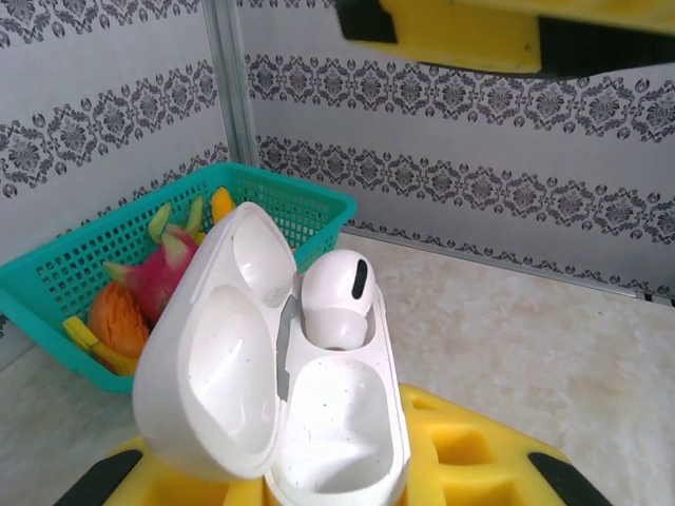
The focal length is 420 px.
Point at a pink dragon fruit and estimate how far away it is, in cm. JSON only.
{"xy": [153, 279], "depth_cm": 43.8}
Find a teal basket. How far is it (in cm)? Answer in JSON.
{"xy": [50, 285], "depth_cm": 47.1}
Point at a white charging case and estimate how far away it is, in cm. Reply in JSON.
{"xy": [239, 400], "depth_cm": 5.6}
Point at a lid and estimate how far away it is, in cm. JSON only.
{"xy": [207, 403], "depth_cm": 5.1}
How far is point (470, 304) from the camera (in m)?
0.521
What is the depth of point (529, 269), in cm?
62.3
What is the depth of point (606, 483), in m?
0.343
